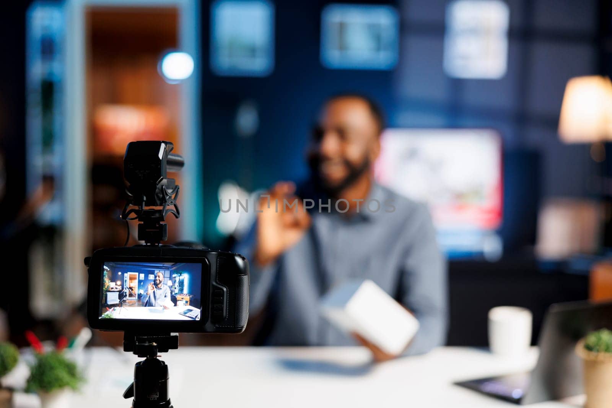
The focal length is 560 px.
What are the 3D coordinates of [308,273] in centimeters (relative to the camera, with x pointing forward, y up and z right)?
(196, -24, 1)

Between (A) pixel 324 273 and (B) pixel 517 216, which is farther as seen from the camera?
(B) pixel 517 216

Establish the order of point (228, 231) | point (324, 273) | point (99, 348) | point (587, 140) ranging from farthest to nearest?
point (228, 231) > point (587, 140) > point (324, 273) > point (99, 348)

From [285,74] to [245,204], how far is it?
38.9 inches

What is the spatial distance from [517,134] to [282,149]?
5.67ft

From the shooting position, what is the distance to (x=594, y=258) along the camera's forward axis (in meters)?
3.43

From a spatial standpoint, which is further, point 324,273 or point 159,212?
point 324,273

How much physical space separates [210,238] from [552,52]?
2853mm

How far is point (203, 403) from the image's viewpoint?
109 cm

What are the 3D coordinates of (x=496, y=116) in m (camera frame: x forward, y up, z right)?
(4.16, 0.65, 1.40)

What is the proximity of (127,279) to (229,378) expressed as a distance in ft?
1.51

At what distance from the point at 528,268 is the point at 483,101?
1.42m

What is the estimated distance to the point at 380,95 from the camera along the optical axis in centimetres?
413

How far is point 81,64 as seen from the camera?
4.22 metres

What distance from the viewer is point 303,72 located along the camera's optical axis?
4.10m

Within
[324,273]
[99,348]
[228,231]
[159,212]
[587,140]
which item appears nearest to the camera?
[159,212]

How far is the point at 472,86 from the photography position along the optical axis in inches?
163

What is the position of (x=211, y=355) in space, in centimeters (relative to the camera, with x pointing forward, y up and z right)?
(139, -37, -23)

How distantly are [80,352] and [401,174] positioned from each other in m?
2.69

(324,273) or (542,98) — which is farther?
(542,98)

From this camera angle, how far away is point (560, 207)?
13.3 feet

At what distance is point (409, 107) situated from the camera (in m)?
4.14

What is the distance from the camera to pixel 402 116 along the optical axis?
13.6 ft
